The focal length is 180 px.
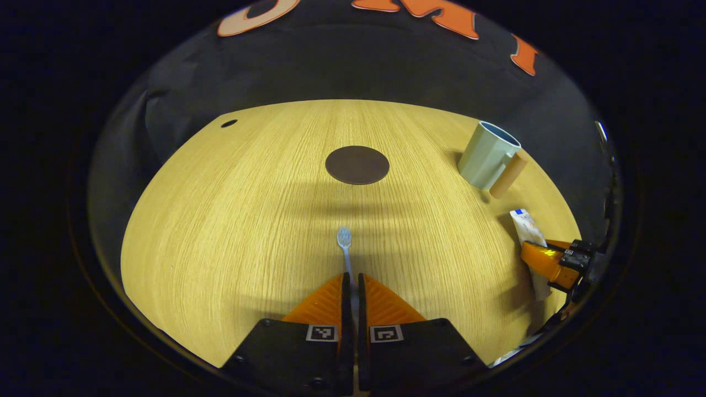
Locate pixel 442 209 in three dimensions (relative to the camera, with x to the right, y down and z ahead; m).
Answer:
(0.111, 0.011, 0.199)

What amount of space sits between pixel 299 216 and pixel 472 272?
0.203 metres

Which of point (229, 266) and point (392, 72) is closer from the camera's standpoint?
point (229, 266)

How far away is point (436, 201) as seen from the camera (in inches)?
8.16

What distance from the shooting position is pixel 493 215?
0.639ft

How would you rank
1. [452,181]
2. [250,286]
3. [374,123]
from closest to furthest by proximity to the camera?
[250,286] → [452,181] → [374,123]

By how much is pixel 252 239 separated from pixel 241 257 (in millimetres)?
26

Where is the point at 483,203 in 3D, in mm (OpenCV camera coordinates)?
(194, 3, 210)

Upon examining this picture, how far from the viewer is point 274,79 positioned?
343mm

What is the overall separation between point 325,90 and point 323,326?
565mm

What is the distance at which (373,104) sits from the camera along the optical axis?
43.8 cm

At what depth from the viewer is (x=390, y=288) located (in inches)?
5.38

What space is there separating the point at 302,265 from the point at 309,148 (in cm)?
20.6

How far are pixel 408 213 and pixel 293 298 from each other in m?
0.156

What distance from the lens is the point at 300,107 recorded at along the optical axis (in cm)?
40.5

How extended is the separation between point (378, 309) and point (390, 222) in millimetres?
112

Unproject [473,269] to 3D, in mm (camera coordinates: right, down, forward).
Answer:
(131, 83, 146)

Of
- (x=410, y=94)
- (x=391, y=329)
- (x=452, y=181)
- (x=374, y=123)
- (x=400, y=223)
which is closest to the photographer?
(x=391, y=329)

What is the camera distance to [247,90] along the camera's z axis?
1.163 ft

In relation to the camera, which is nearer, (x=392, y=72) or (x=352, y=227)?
(x=352, y=227)

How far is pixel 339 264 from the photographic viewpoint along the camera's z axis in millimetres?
152

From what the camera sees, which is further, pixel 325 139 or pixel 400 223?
pixel 325 139

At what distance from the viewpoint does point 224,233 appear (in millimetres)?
161
